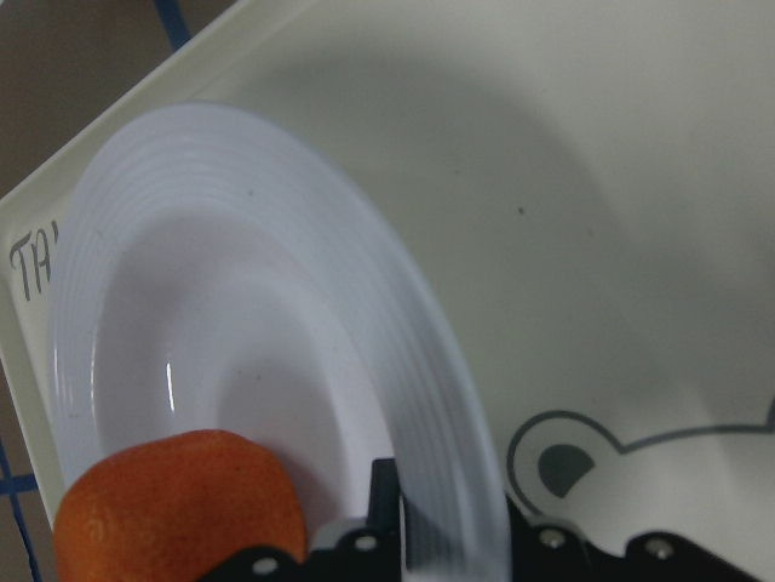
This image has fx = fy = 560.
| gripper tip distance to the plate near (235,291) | 0.10 metres |
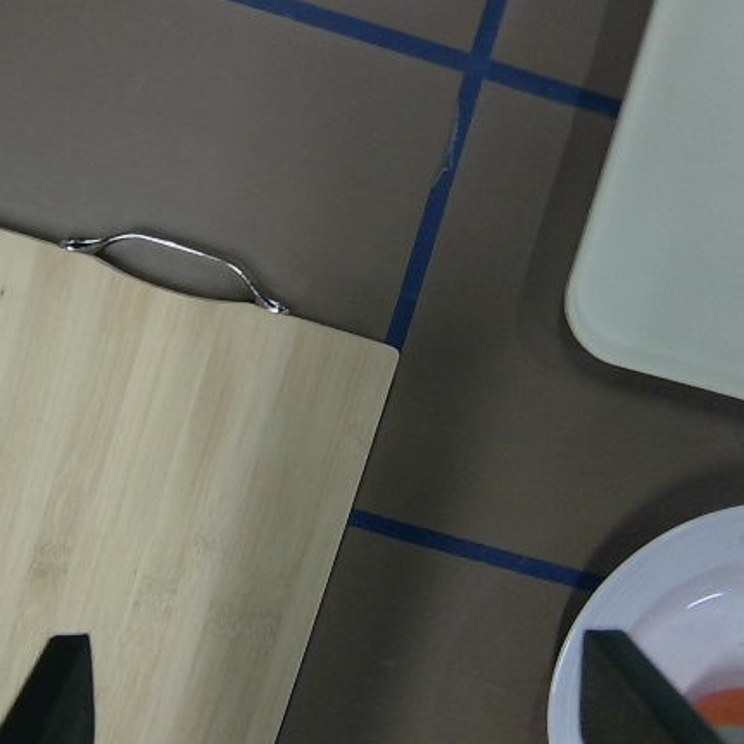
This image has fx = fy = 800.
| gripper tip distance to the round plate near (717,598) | 0.35 metres |
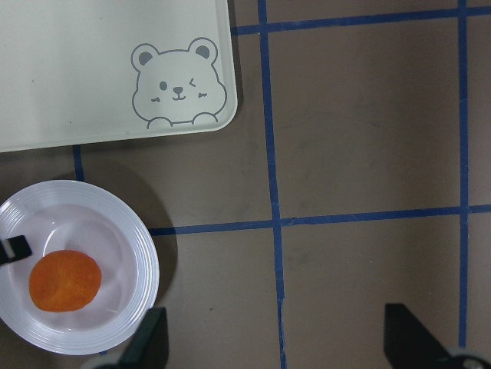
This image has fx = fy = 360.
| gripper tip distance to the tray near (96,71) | 0.39 metres |
